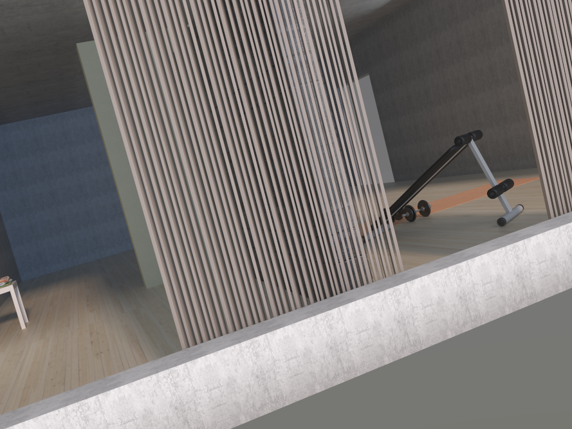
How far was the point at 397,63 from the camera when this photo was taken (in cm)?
953

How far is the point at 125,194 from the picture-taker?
224 inches

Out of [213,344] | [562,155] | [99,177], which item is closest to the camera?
[213,344]

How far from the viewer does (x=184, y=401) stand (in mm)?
2162

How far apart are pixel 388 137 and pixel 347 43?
7.95 metres

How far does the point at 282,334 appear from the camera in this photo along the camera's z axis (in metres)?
2.30

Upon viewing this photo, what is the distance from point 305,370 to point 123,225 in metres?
9.02

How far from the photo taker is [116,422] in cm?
208

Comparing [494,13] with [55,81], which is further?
[55,81]

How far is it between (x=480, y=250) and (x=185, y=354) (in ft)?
4.76

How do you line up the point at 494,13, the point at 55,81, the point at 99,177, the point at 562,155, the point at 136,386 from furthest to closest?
1. the point at 99,177
2. the point at 55,81
3. the point at 494,13
4. the point at 562,155
5. the point at 136,386

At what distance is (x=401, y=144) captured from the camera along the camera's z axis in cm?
1008

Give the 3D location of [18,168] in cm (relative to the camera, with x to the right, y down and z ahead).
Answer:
(-477, -83, 1014)

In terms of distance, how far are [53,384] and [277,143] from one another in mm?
1971

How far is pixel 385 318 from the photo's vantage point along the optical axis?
246 cm

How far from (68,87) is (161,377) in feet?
24.2

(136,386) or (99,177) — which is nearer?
(136,386)

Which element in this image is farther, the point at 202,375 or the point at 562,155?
the point at 562,155

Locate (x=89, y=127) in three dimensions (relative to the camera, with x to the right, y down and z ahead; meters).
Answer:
(-3.64, -1.61, 10.55)

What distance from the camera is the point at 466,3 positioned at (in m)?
7.71

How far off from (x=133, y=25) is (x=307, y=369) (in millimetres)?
1573

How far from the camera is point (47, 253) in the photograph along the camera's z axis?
10.3m

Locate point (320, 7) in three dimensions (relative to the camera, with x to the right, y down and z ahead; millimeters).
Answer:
(154, -935, 2582)
